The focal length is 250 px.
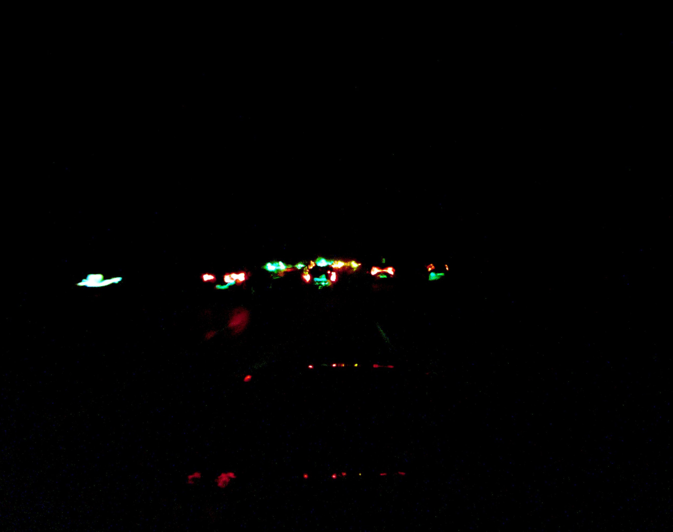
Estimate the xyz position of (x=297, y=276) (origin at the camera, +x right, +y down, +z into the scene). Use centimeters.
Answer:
(-199, 53, 1154)

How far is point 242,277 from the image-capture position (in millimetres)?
8974

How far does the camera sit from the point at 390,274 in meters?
17.5

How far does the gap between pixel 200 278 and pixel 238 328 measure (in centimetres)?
379

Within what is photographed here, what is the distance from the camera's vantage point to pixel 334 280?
11.6 m

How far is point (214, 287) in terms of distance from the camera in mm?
8632

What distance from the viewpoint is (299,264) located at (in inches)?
448

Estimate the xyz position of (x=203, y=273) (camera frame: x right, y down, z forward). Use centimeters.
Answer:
(-472, 30, 864)

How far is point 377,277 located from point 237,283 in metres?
10.6

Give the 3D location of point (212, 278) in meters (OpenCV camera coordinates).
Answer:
(-4.44, 0.47, 8.69)

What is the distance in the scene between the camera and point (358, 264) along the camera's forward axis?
223ft

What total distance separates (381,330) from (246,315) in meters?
4.03

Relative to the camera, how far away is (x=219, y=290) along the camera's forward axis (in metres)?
8.63

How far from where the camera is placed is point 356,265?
67.9 metres

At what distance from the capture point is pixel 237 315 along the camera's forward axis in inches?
284
